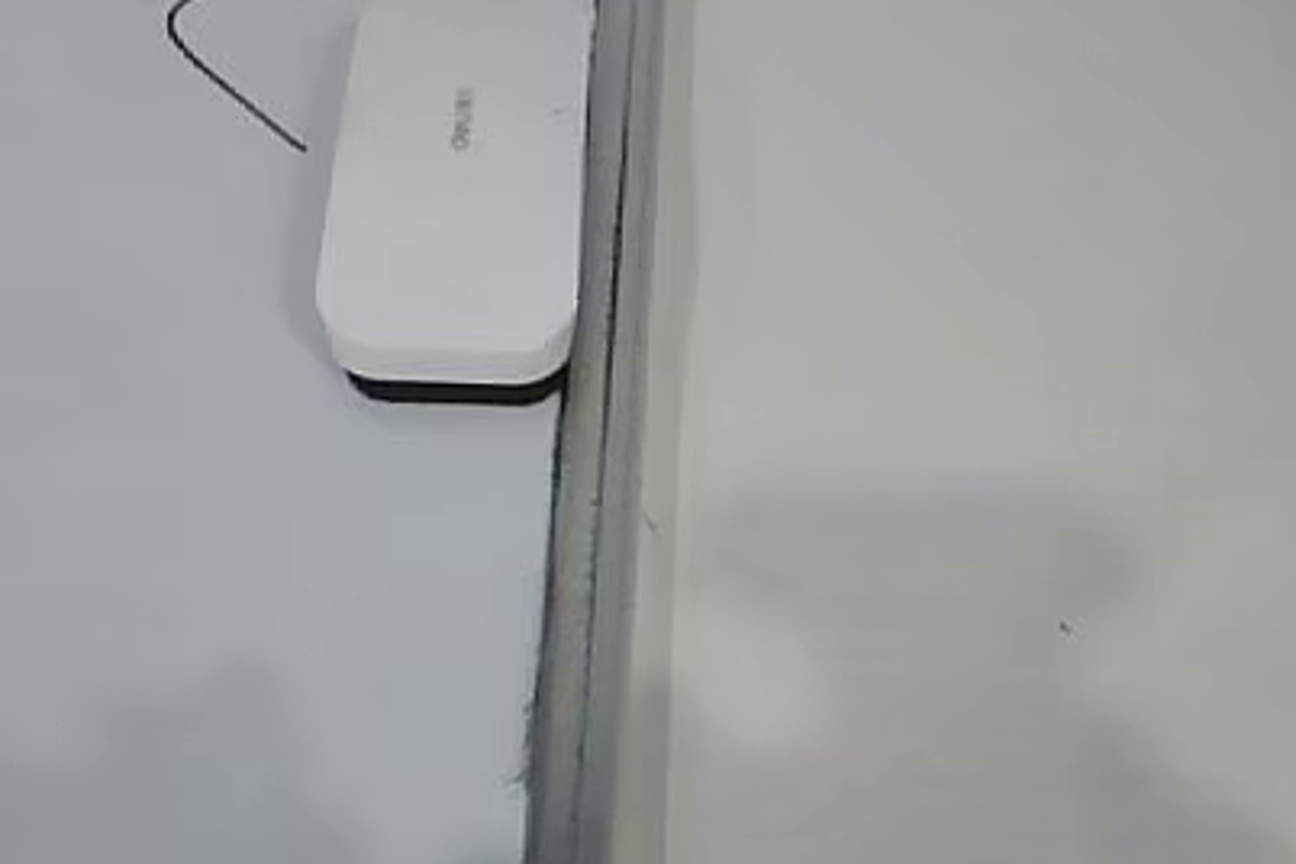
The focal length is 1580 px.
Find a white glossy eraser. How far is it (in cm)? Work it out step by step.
Location: (449, 262)
Endpoints: (332, 178), (580, 191)
Apparent size = sqrt((580 - 332)^2 + (191 - 178)^2) = 248 px
Actual size: about 6.0 cm
Depth = focal length * actual size / apparent size = 1580 * 6.0 / 248 = 38.2 cm
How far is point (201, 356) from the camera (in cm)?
39.2
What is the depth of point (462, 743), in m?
0.334
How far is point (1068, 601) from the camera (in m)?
0.372
